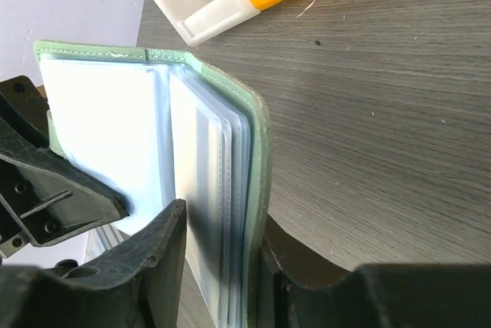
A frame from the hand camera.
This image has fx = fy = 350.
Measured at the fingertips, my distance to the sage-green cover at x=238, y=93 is 60 mm.
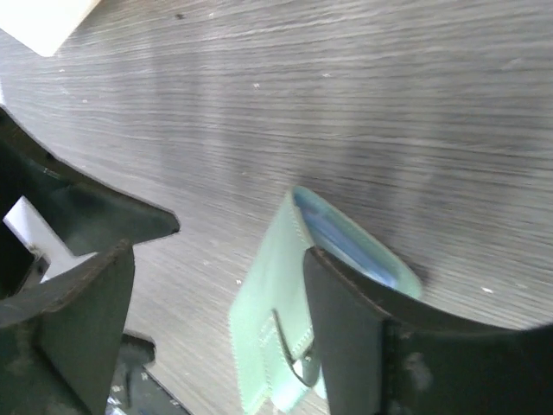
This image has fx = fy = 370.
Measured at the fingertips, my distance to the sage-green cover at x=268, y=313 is 58 mm.
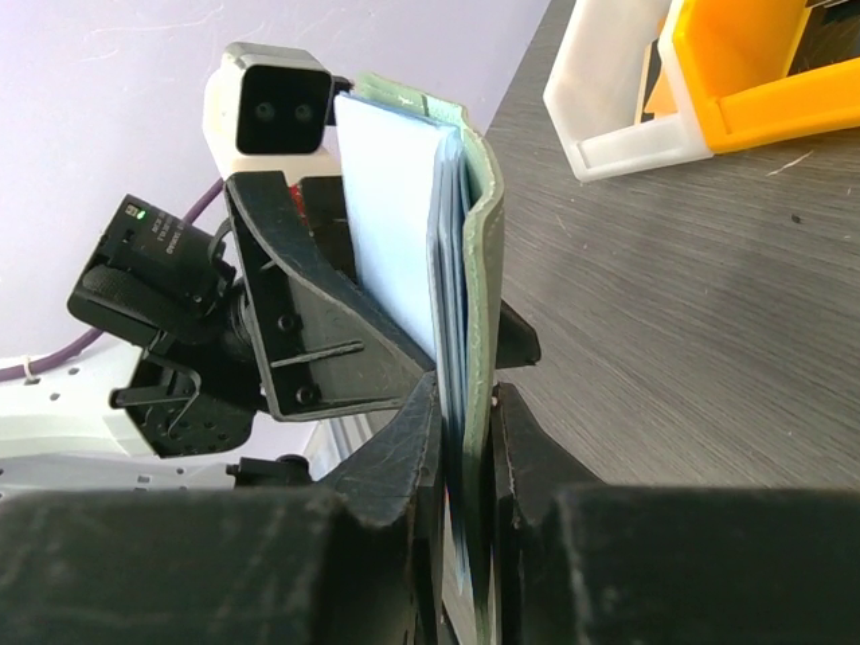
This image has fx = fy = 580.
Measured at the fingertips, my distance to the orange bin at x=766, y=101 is 232 mm.
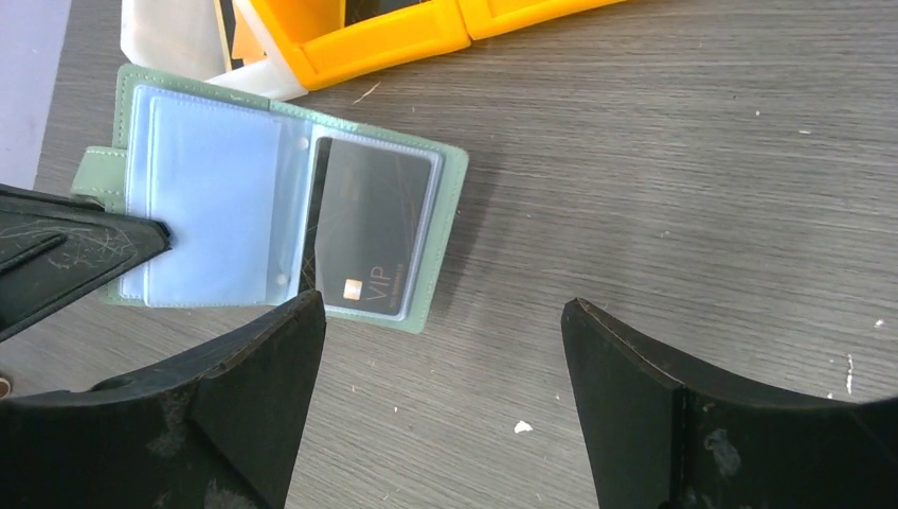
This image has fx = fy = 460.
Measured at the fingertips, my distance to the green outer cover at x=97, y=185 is 158 mm.
